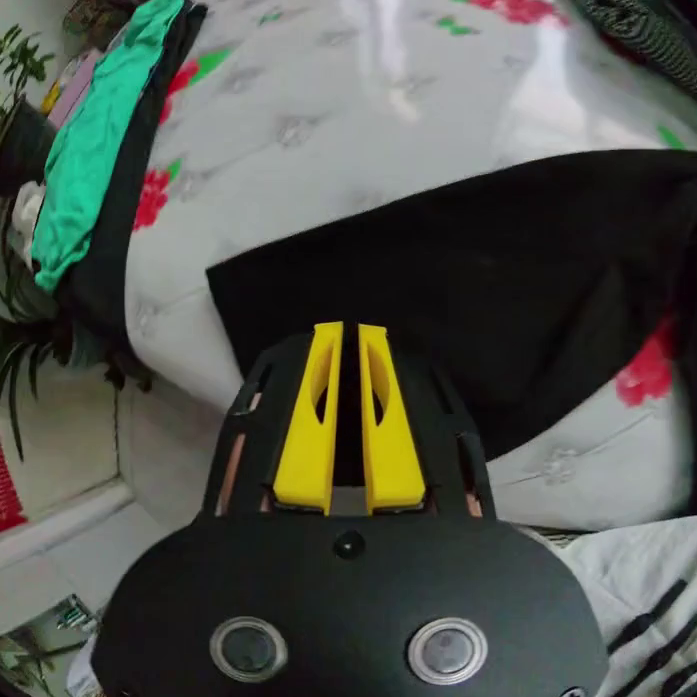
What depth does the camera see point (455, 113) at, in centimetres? 17.2
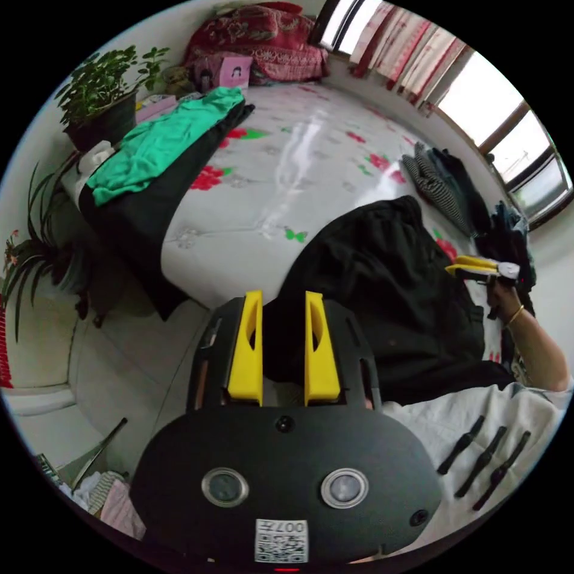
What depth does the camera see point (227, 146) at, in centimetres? 29.9
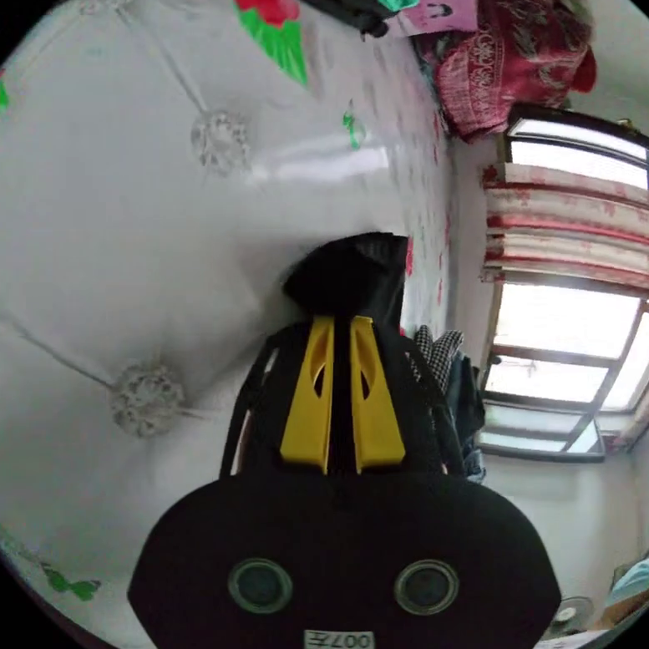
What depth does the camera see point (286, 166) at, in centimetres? 12.8
